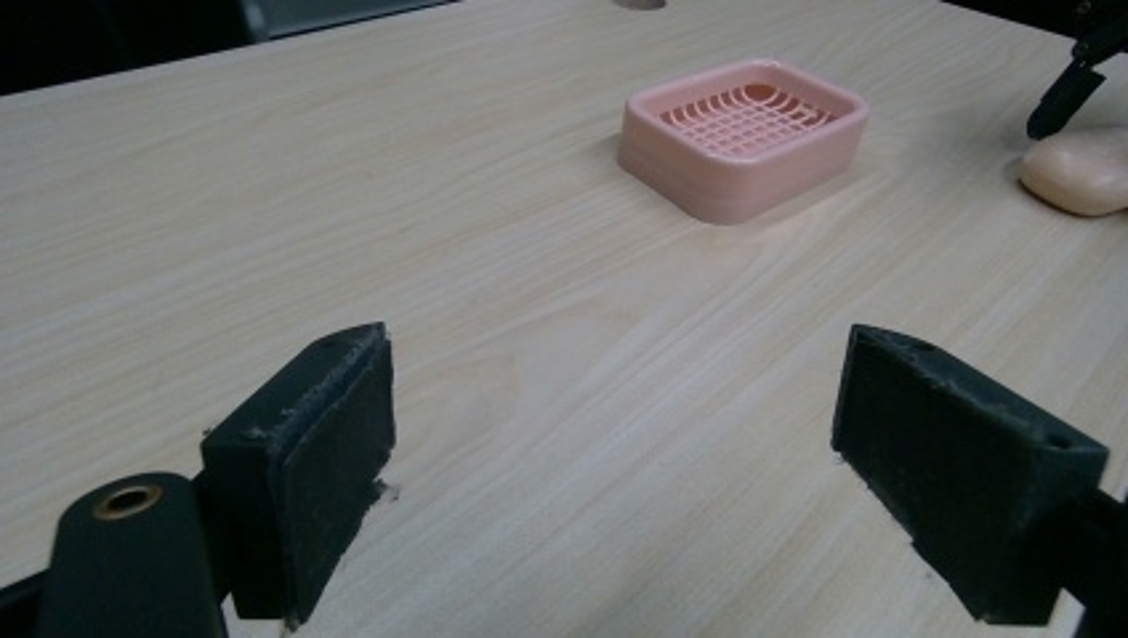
Q1. Suppose the left side of the image were blacked out. Would the soap be hidden?
A1. no

Q2. Where would you grab the soap, its left or right side, to pull it in toward the middle of the image?
A2. left

